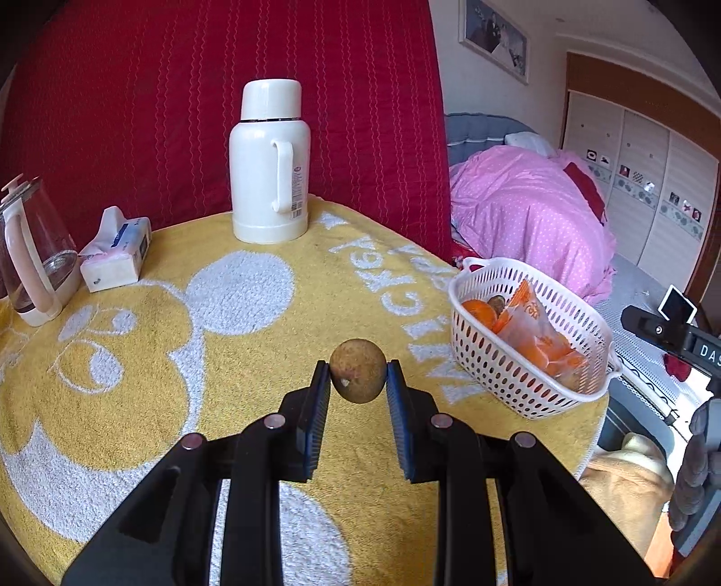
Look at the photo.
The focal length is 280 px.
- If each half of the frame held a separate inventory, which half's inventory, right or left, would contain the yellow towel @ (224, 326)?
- left
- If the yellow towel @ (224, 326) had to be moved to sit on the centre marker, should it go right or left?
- right
